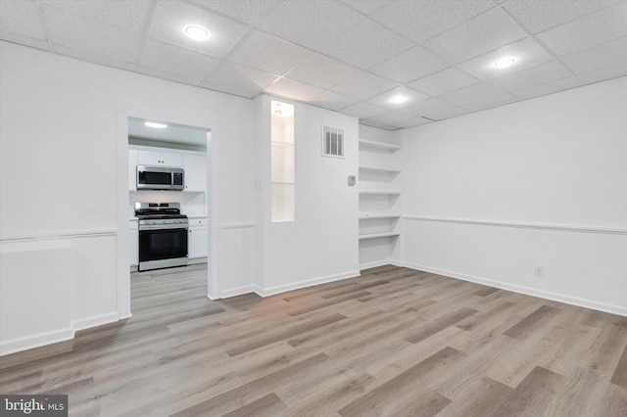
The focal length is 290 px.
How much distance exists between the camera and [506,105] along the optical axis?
165 inches

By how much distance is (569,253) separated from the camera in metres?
3.63

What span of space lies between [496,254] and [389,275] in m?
1.65

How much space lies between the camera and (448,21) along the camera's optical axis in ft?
7.48

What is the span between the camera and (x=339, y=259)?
4.68 meters

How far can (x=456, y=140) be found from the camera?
4.83 metres

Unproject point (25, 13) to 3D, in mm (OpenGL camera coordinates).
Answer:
(-2192, 1490, -2182)

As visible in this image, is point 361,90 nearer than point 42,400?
No

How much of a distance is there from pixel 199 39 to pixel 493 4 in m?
2.37

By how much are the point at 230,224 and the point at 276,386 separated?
2.28 metres

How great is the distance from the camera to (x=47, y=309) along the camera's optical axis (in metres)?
2.56

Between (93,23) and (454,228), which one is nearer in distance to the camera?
(93,23)

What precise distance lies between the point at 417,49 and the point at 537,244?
10.2 feet

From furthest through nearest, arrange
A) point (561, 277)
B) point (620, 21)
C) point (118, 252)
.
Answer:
1. point (561, 277)
2. point (118, 252)
3. point (620, 21)

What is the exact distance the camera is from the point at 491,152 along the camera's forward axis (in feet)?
14.4

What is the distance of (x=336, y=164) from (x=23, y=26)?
3648 mm

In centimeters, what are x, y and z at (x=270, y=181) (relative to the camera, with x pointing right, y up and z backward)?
(-58, 37, -389)

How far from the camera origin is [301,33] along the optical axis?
245 centimetres

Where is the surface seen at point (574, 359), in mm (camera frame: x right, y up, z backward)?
(2140, -1241, -2346)

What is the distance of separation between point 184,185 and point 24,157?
333 centimetres

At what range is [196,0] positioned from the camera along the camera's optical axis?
204 cm

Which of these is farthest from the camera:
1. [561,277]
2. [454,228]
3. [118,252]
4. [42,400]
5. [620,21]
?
[454,228]

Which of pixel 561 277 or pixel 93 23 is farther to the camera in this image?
pixel 561 277
